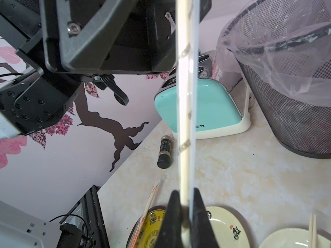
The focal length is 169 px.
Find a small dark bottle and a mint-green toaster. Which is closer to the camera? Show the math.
Small dark bottle: pixel (165, 151), depth ≈ 56.7 cm
Mint-green toaster: pixel (218, 112), depth ≈ 45.8 cm
Compare the depths: 45.8 < 56.7
Closer to the camera: mint-green toaster
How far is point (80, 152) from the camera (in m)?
0.669
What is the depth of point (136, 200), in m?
0.532
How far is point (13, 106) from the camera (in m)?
0.194
